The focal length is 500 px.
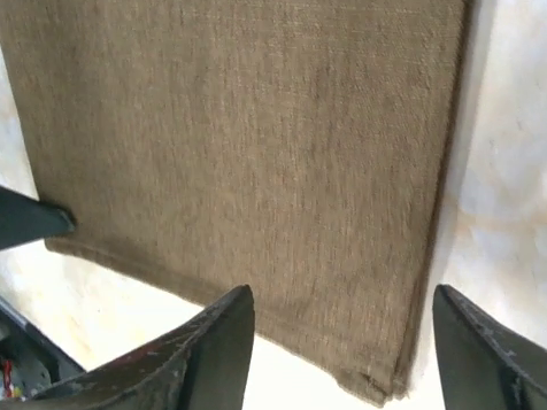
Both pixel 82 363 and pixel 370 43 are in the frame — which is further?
pixel 82 363

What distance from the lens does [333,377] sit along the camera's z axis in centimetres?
21.4

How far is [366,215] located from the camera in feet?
0.573

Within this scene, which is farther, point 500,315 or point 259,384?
point 259,384

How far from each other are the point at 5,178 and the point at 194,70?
9.14 inches

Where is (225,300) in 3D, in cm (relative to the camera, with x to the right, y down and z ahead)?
(-1.1, 2.4, 12.8)

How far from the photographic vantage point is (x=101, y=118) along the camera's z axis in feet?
0.876

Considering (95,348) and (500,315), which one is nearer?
(500,315)

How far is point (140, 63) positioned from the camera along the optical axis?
23.6 cm

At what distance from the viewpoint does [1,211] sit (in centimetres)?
30.3

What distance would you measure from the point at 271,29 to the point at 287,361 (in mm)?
150

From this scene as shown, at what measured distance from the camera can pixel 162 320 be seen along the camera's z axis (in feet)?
1.002

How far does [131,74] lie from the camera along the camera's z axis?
0.795ft

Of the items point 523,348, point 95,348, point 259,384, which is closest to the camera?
point 523,348

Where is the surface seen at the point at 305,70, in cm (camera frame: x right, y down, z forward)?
(1.2, -4.7, 17.8)

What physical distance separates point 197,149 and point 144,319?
0.460 ft

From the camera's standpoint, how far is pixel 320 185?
0.187 meters

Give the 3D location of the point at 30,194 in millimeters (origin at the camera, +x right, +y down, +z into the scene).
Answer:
(-161, -6, 366)

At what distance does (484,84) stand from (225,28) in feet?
0.338

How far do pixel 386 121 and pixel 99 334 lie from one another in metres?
0.291

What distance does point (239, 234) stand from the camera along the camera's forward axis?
0.227m

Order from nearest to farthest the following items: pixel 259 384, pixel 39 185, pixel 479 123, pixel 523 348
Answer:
pixel 523 348 → pixel 479 123 → pixel 259 384 → pixel 39 185

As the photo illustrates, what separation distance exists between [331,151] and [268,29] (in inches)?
1.96
